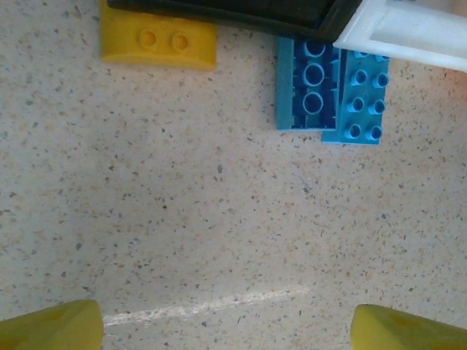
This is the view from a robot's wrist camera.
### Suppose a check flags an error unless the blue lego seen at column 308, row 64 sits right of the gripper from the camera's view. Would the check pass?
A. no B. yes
B. yes

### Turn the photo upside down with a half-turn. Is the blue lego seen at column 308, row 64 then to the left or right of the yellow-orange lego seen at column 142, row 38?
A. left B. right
A. left

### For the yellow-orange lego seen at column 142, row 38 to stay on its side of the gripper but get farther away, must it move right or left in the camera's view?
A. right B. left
B. left

